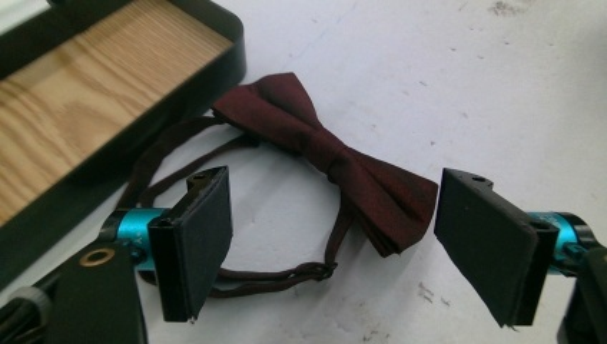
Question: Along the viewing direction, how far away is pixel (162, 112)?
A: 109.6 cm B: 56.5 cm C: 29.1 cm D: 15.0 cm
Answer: D

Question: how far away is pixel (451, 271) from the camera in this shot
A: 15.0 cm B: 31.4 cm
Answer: A

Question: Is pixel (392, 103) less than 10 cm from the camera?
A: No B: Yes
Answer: A

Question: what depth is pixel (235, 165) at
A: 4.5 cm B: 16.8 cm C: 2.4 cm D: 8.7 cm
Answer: B

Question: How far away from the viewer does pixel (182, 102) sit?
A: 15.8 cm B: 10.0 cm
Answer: A

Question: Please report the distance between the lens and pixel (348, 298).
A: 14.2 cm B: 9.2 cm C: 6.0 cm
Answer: A

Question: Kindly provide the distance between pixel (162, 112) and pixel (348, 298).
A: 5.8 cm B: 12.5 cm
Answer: B

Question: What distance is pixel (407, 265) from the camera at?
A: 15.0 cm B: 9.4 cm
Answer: A

